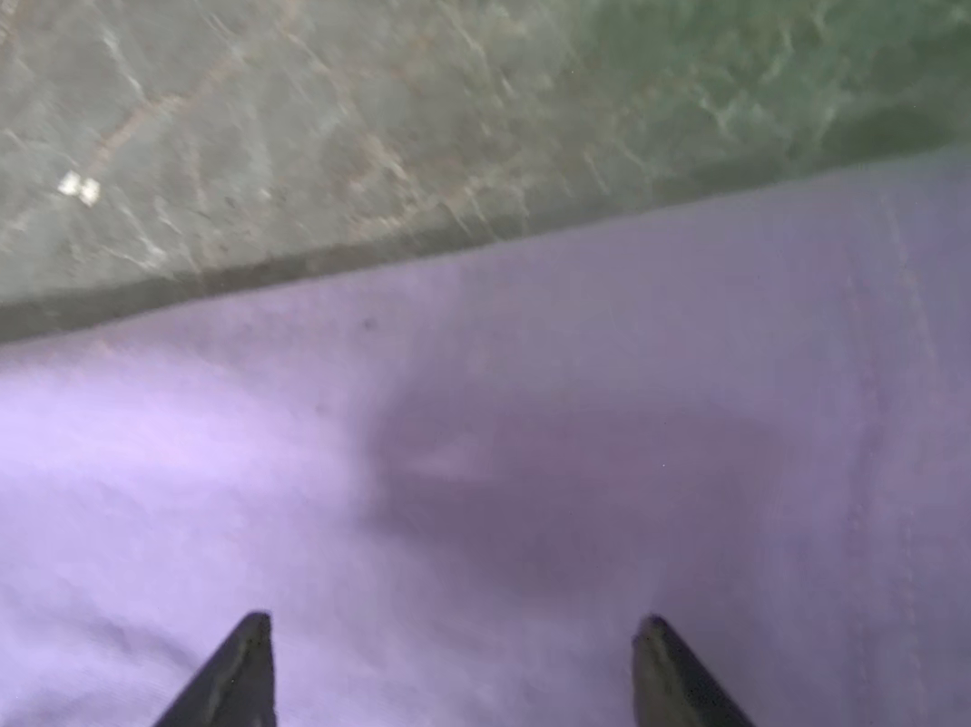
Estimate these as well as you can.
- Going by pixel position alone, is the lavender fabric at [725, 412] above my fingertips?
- Yes.
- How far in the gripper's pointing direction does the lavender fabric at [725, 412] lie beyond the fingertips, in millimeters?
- Approx. 20 millimeters.
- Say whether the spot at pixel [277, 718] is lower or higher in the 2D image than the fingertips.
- In the 2D image, the spot at pixel [277, 718] appears lower than the fingertips.
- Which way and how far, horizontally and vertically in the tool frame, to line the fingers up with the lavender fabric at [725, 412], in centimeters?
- You'd move 4.6 centimeters right and 2.6 centimeters up.
